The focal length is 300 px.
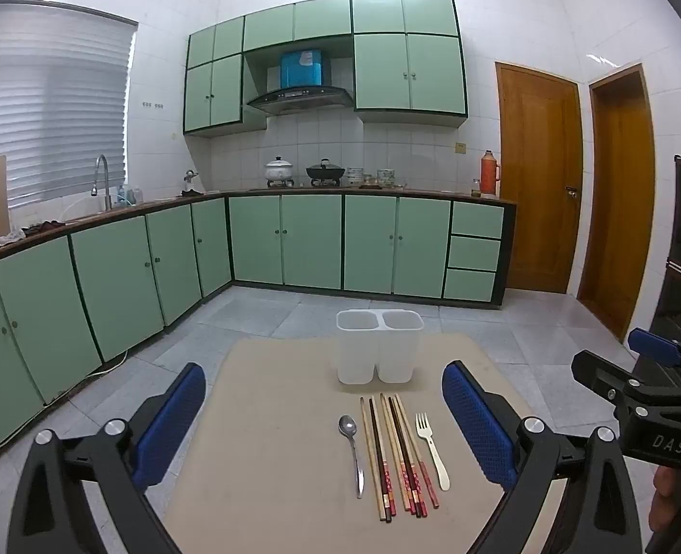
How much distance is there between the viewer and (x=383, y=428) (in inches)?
16.30

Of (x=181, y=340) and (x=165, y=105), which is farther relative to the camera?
(x=165, y=105)

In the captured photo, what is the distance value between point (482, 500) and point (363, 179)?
2008 millimetres

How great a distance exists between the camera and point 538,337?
5.125 ft

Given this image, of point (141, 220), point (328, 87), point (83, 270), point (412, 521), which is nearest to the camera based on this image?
point (412, 521)

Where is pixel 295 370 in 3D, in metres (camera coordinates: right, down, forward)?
(-0.087, 0.182, 0.553)

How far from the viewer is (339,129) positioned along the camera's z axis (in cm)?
228.3

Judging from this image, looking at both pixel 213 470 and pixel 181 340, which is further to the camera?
pixel 181 340

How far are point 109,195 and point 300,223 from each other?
4.486ft

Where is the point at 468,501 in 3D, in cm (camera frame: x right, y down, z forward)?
(17.0, 28.5, 27.0)

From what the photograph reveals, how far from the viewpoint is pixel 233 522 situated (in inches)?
9.49

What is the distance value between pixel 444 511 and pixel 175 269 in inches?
71.47

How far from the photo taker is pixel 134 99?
1511 mm

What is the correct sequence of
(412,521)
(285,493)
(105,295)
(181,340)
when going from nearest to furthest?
(412,521), (285,493), (105,295), (181,340)

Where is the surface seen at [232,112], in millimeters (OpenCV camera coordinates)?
(-845, -1325, 1984)

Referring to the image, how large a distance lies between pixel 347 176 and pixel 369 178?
0.155 meters

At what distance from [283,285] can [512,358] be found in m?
1.694

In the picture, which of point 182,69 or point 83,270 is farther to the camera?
point 182,69

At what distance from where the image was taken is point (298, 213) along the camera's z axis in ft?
6.716

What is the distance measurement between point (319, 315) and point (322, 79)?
1819 mm

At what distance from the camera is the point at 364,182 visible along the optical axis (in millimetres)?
2024

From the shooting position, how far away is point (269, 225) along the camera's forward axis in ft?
6.983

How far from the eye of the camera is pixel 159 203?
144.5 centimetres
